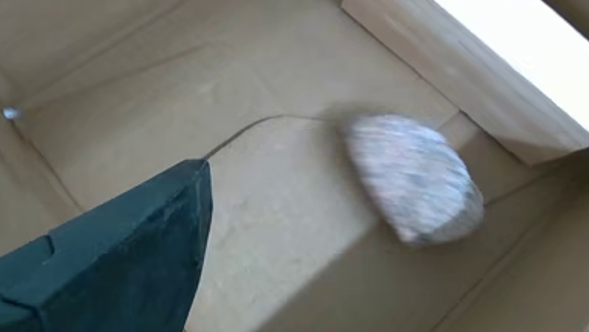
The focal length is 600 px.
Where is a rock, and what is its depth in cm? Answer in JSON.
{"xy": [419, 185], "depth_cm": 26.3}
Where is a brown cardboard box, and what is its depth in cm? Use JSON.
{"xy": [157, 26], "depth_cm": 28.4}
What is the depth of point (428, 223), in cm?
26.2
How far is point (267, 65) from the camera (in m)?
0.290
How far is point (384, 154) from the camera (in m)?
0.261
